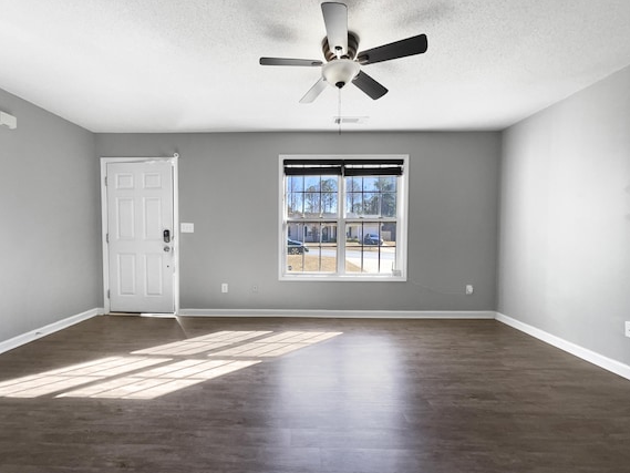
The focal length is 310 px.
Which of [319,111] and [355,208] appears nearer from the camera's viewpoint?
[319,111]

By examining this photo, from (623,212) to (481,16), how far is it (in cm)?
208

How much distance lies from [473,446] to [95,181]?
5.04m

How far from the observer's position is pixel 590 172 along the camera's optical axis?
3.08 metres

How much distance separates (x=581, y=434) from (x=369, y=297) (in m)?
2.60

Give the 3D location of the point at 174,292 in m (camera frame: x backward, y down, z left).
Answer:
(-4.27, 0.79, 1.97)

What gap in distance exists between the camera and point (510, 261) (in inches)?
163

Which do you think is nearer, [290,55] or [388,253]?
[290,55]

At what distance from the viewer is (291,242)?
450 cm

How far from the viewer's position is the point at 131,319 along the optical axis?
405cm

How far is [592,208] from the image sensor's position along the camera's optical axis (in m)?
3.05

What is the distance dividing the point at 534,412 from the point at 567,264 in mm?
1858

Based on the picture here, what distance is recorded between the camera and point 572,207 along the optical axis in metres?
3.27

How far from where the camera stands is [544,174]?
363cm

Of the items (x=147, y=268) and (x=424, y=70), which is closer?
(x=424, y=70)

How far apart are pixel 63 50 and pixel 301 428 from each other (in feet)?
10.3

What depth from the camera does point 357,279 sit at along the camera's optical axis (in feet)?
14.3

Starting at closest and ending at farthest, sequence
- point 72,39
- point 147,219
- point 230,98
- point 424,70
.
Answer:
point 72,39, point 424,70, point 230,98, point 147,219

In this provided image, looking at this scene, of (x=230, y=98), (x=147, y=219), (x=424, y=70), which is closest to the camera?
(x=424, y=70)

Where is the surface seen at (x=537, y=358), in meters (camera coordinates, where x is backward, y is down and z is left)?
(-3.07, 1.16, -2.10)

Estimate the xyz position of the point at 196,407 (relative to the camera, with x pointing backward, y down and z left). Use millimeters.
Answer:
(-2055, 1146, 800)

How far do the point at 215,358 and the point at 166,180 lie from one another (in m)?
2.64

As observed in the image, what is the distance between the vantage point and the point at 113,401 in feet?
6.84
